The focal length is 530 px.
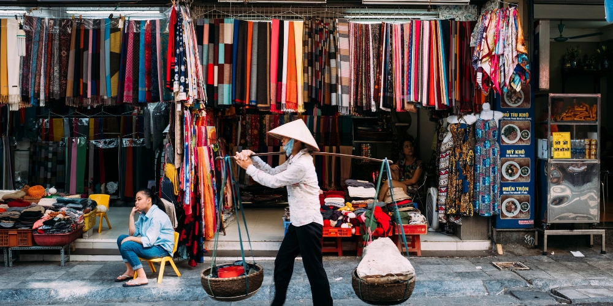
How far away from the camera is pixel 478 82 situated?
609 cm

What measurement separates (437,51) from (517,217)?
239 centimetres

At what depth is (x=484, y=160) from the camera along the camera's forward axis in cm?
674

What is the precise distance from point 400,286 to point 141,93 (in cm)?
390

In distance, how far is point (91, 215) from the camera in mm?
6863

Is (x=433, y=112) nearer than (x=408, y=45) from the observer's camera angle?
No

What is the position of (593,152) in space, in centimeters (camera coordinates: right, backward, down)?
(366, -674, -1)

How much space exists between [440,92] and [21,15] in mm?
5187

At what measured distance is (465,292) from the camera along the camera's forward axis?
5.54 meters

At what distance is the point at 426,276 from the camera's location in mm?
5781

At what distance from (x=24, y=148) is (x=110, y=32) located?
4175 millimetres

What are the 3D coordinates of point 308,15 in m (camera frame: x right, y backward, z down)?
(0.03, -6.80, -1.77)

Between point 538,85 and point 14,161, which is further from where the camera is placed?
point 14,161

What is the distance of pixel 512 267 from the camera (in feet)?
20.3

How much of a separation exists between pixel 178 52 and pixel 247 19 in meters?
1.31

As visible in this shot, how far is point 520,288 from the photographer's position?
554 centimetres

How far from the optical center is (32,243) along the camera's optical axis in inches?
242

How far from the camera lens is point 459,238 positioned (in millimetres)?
7000

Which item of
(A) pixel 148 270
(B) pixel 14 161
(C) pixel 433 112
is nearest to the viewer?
(A) pixel 148 270

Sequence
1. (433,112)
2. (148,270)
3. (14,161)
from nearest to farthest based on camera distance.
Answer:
(148,270)
(433,112)
(14,161)

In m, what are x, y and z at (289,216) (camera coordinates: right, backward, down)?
(-0.22, -6.74, 0.82)

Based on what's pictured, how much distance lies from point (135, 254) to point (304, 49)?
3.05 meters
